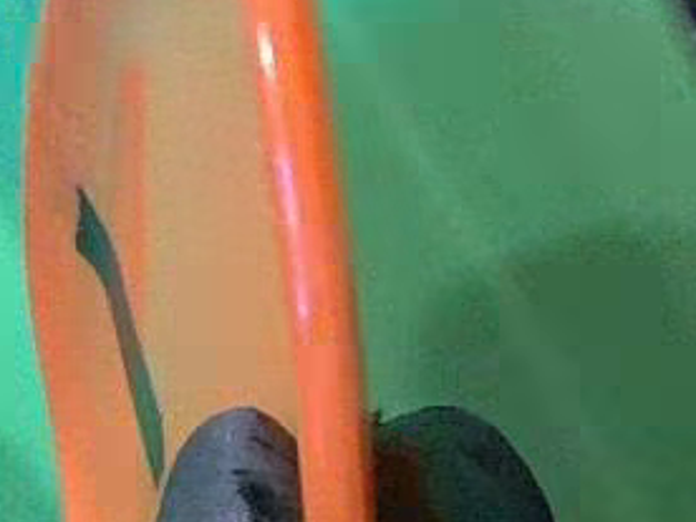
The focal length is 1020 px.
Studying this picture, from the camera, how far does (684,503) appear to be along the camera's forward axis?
0.342 meters

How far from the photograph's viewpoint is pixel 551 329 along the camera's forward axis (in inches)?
13.12

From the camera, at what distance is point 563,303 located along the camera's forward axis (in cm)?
32.8

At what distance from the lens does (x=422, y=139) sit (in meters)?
0.324

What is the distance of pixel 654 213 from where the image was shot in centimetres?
30.6

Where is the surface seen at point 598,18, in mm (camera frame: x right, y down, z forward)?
(67, -65, 291)

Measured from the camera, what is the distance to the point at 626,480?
1.134 ft

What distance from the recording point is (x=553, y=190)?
1.032 feet

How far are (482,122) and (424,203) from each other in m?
0.033

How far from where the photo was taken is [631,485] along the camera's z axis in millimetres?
346

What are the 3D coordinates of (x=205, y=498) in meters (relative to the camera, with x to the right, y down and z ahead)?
(-0.010, 0.017, 0.070)

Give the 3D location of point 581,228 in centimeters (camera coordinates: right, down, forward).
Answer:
(6.9, -0.9, 31.6)

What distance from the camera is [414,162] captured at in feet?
1.076
